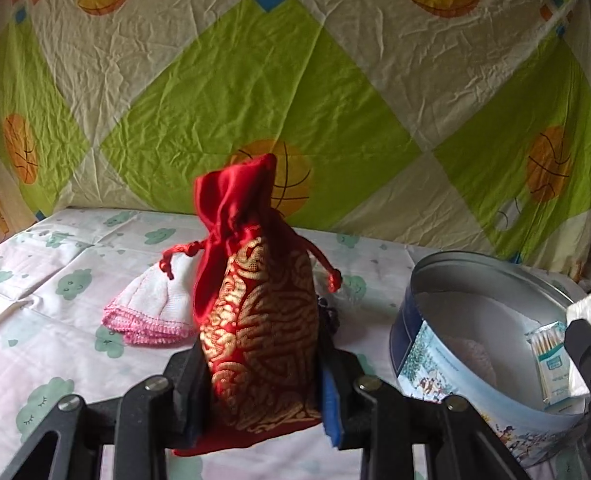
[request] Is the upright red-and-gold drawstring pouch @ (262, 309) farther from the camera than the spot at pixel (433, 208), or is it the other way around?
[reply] The spot at pixel (433, 208).
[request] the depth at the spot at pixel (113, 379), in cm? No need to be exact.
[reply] 19cm.
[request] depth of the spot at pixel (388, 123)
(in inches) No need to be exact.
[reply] 16in.
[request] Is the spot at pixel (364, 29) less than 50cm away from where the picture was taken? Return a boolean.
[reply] True
